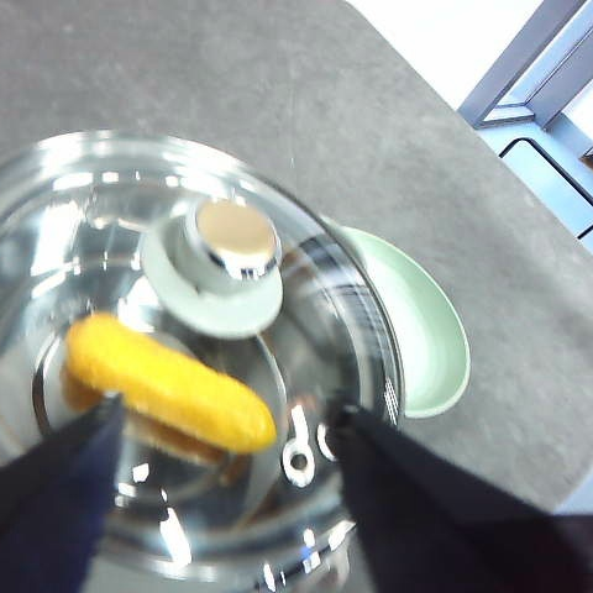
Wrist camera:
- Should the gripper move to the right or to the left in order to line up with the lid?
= left
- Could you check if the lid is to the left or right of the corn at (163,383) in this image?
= left
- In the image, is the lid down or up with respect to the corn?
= up
